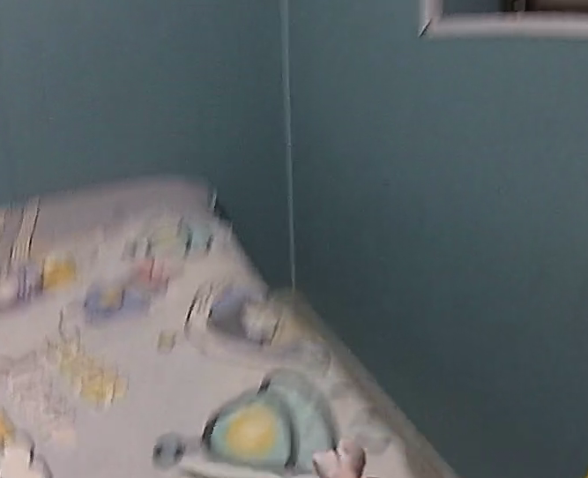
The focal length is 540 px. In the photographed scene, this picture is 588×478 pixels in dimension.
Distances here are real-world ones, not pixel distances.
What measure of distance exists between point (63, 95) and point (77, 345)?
108.5 centimetres

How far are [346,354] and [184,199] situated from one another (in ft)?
1.976

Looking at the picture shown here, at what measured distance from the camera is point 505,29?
28.09 inches

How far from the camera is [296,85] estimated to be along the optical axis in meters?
1.593

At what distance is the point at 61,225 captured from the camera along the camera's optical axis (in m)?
1.204

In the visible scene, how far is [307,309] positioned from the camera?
5.692ft

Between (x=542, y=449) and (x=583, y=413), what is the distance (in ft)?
0.393

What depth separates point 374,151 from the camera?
118.1 centimetres

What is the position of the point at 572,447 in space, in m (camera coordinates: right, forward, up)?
(0.400, 0.658, -0.283)

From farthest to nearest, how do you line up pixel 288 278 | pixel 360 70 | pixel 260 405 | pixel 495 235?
pixel 288 278 → pixel 360 70 → pixel 495 235 → pixel 260 405

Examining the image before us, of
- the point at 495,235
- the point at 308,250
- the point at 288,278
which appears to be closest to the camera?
the point at 495,235

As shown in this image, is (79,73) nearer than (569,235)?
No

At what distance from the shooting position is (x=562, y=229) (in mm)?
661

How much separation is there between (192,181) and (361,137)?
645mm

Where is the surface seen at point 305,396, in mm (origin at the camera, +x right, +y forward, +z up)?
(11, 524, -156)

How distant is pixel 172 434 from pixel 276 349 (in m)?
0.184

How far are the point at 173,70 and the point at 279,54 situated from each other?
327mm

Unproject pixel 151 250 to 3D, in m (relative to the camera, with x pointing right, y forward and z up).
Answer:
(-0.252, 0.942, -0.013)

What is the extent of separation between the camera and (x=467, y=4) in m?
0.908

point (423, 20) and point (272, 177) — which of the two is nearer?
point (423, 20)

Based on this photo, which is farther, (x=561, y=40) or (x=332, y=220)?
(x=332, y=220)

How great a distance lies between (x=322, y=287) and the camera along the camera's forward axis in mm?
1609

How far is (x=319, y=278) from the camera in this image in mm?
1618
